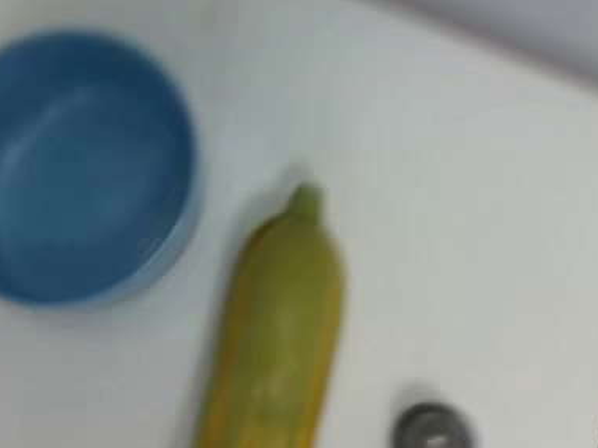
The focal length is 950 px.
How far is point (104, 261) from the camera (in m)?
0.430
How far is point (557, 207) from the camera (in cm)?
39.8
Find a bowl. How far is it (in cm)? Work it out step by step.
Pixel: (60, 166)
Opposite edges: (59, 32), (59, 305)
Size in pixels = 305 - 32 = 273 px
Real size ≈ 12.3 cm
Depth = focal length × real size / size in pixels = 950 × 12.3 / 273 = 42.8 cm
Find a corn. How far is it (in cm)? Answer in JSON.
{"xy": [278, 368], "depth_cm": 38.2}
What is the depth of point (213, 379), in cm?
40.7
